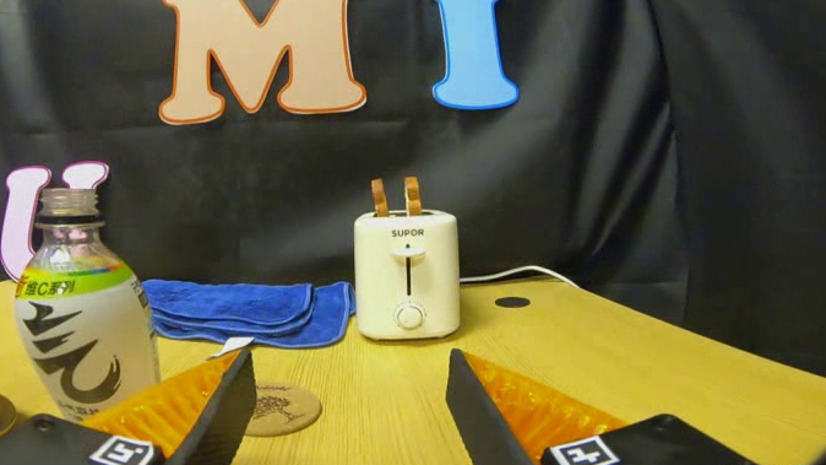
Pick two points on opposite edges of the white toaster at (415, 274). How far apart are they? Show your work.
True size ~ 12.8 cm
Endpoints: (354, 274), (458, 274)
Size in the image = 458 - 354 = 104 px
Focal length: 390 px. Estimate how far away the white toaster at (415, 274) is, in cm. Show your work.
Distance = focal length * true size / size in the image = 390 * 12.8 / 104 = 48.0 cm
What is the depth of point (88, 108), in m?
0.668
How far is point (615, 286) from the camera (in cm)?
71.2
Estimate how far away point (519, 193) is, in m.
0.705
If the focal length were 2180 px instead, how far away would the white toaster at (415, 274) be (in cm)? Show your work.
Distance = focal length * true size / size in the image = 2180 * 12.8 / 104 = 268.3 cm
